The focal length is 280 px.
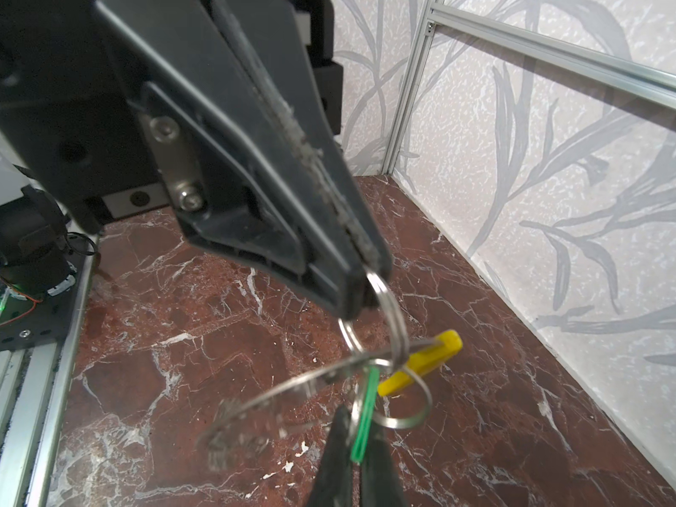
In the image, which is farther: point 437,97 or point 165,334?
point 437,97

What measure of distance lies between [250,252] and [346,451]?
0.06 metres

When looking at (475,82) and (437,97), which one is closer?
(475,82)

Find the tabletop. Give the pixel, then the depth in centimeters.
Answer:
[177, 351], 40.7 centimeters

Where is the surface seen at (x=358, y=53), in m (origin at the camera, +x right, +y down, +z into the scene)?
(0.052, -0.459, 0.703)

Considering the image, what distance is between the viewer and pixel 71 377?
0.37 metres

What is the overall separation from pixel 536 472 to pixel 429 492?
0.518ft

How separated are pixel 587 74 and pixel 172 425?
0.72 m

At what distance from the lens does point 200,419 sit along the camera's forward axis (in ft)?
1.16

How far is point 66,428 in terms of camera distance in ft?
1.08

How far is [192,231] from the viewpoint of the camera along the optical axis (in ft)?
0.32

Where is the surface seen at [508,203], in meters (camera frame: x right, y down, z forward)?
(0.362, -0.099, 0.589)

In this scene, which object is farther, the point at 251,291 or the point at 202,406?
the point at 251,291

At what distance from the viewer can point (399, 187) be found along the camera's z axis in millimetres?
853

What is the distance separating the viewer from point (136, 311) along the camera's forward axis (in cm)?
44.0

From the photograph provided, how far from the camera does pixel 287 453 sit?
1.118ft

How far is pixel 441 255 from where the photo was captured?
0.66m

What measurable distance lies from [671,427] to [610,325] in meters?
0.15

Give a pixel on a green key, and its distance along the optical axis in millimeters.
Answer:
(363, 421), 80 millimeters
